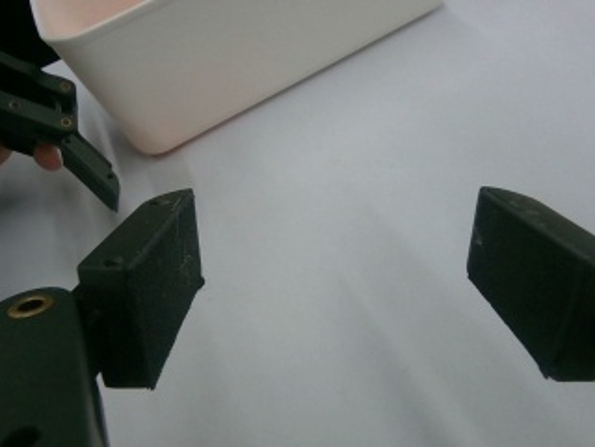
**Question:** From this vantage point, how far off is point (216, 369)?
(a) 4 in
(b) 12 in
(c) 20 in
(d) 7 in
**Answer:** (d) 7 in

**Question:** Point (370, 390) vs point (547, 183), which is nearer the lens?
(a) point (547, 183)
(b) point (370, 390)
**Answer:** (b) point (370, 390)

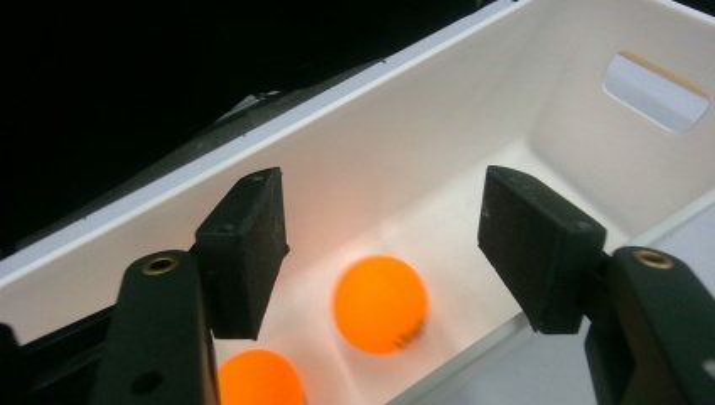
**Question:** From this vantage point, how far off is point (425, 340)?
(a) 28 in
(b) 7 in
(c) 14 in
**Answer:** (b) 7 in

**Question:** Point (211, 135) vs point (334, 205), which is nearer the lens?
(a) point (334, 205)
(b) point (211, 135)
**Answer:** (a) point (334, 205)

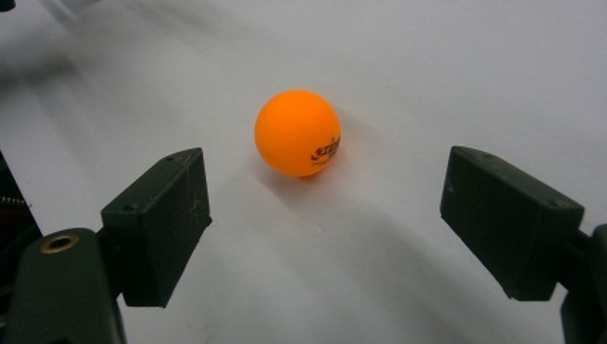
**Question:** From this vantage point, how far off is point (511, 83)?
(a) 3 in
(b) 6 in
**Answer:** (b) 6 in

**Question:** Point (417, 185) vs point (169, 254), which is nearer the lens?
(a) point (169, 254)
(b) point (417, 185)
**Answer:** (a) point (169, 254)

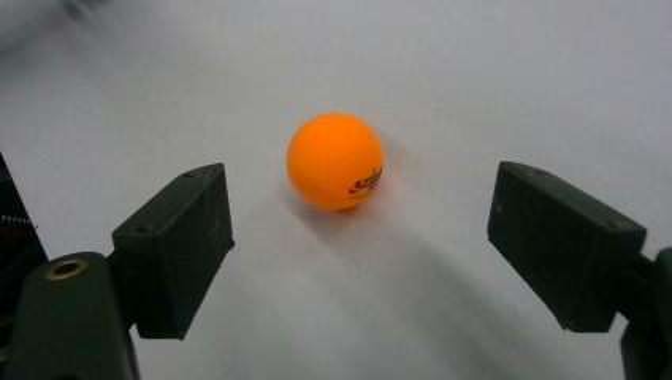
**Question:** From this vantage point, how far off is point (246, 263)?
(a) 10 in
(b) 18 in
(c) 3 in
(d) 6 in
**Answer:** (d) 6 in

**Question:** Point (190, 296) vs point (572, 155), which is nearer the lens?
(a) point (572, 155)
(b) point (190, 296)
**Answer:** (b) point (190, 296)

